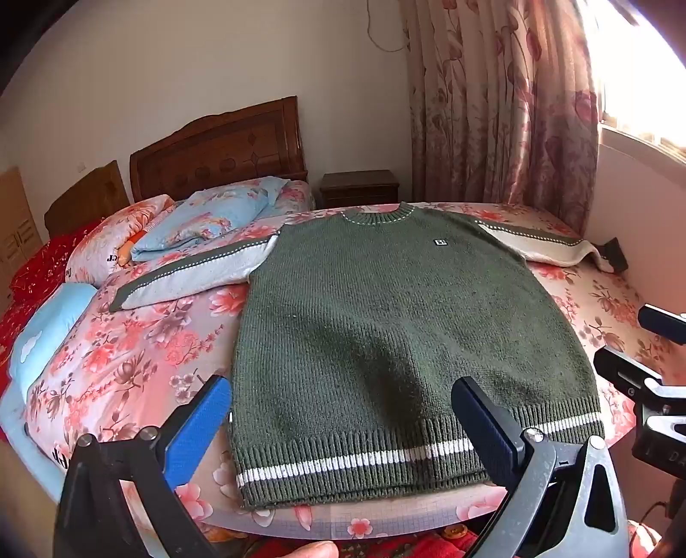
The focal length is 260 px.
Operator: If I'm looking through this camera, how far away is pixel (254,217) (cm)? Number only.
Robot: 114.3
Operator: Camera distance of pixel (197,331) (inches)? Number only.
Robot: 12.7
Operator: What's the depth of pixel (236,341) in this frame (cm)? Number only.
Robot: 28.4
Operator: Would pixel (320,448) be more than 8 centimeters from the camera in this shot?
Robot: yes
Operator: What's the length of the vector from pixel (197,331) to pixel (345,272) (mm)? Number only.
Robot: 225
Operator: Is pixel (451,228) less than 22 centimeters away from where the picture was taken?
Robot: no
